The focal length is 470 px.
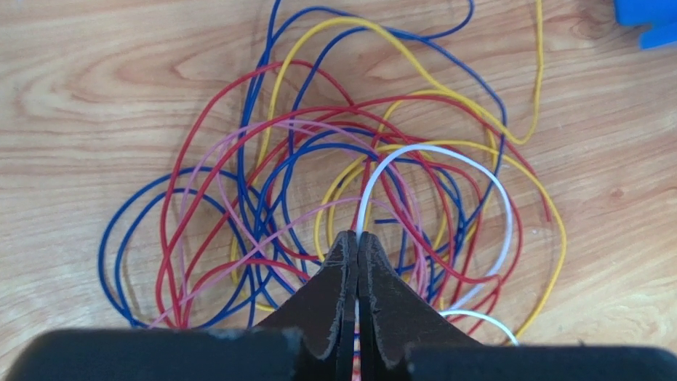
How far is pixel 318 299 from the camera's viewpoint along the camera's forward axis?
9.1cm

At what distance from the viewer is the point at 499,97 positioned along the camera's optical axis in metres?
0.24

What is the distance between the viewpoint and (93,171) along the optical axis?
18.6 centimetres

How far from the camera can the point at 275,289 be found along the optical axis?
0.21m

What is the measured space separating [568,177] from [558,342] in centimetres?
9.3

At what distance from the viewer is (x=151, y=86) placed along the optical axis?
0.627ft

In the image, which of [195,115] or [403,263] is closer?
[195,115]

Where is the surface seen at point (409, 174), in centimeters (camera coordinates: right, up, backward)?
(3.4, 0.8, -22.7)

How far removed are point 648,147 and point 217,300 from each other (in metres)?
0.26

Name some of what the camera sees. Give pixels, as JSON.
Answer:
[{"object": "white cable", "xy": [430, 148]}]

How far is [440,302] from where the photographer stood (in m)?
0.23

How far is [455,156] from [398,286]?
0.13 m

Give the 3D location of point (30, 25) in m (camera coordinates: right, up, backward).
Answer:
(-0.114, 0.061, -0.177)

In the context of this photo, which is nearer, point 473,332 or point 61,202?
point 61,202

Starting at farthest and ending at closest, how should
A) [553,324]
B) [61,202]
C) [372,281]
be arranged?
1. [553,324]
2. [61,202]
3. [372,281]

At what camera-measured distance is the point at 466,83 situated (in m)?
0.24

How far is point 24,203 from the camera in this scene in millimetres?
179

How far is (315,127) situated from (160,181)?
6.8 centimetres
